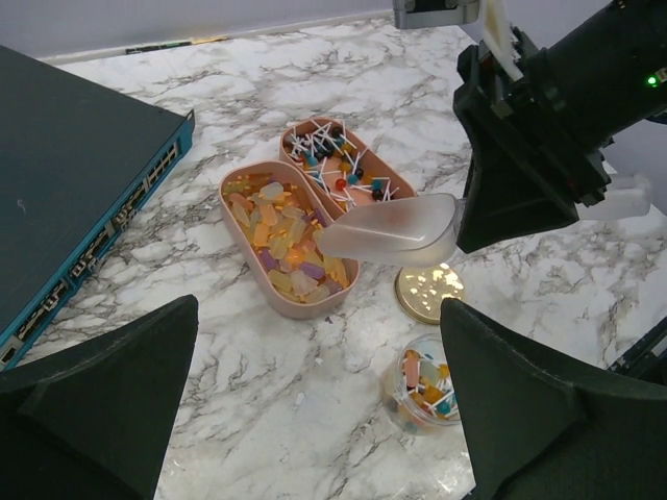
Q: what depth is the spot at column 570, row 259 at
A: 56.2 centimetres
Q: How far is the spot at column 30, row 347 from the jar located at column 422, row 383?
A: 36.2 centimetres
